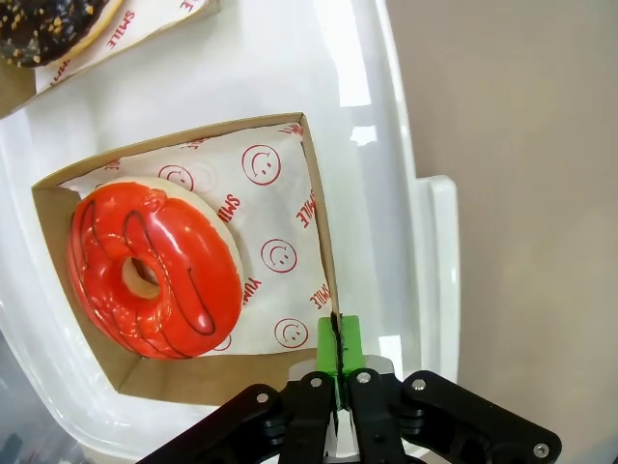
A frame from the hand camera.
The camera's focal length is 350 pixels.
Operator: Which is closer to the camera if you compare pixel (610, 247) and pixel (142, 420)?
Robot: pixel (610, 247)
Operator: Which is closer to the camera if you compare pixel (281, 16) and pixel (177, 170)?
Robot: pixel (281, 16)
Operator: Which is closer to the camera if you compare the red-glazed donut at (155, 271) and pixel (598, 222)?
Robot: the red-glazed donut at (155, 271)
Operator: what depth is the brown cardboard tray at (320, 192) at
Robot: approx. 145 millimeters
